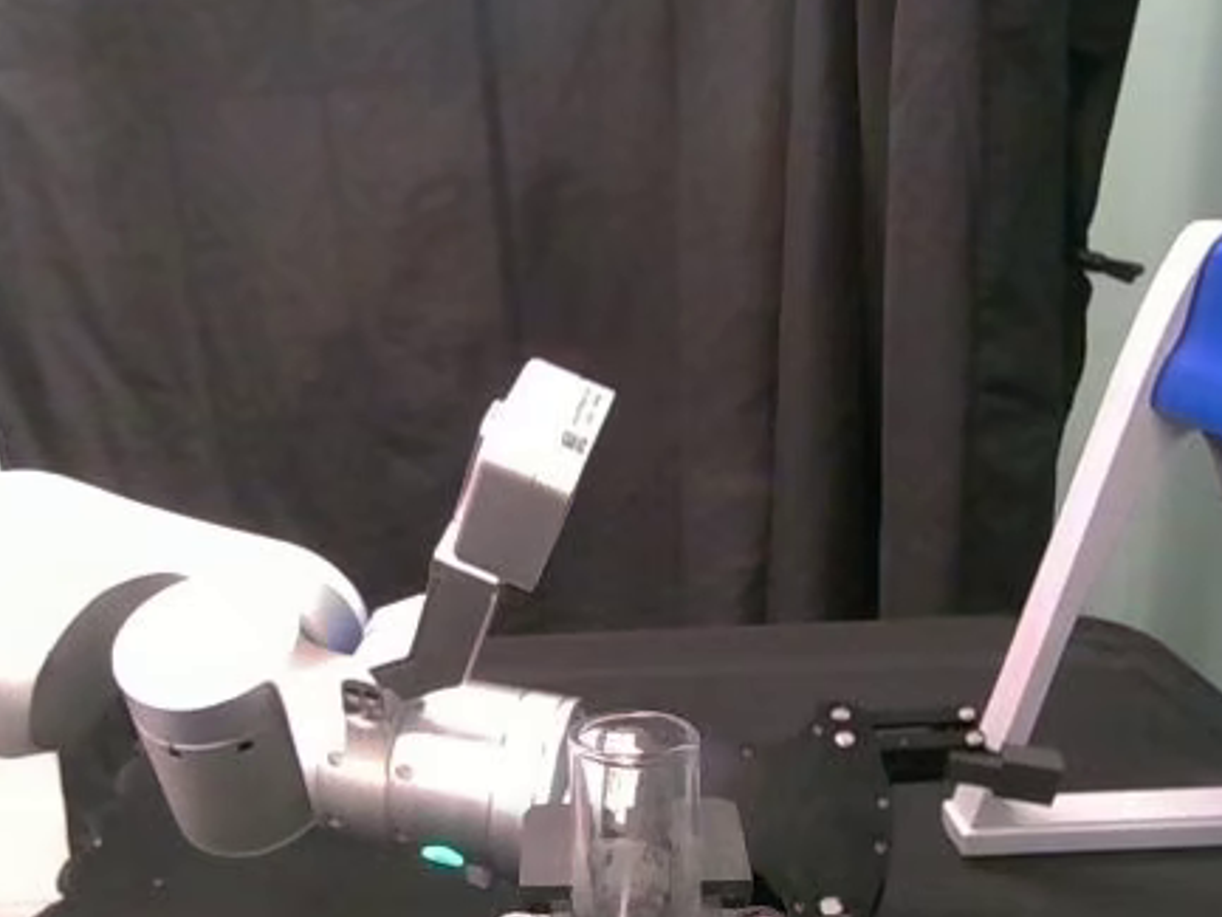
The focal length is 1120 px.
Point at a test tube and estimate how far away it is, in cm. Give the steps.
Position in the image: (636, 867)
Edge pixels: (571, 890), (701, 886)
Span in the image = √((701 − 571)² + (890 − 886)²) = 130 px
True span ≈ 1.7 cm
Distance = focal length × true span / span in the image = 1120 × 1.7 / 130 = 14.6 cm
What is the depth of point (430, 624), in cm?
30.1
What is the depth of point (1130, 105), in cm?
119.9
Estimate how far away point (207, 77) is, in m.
1.161
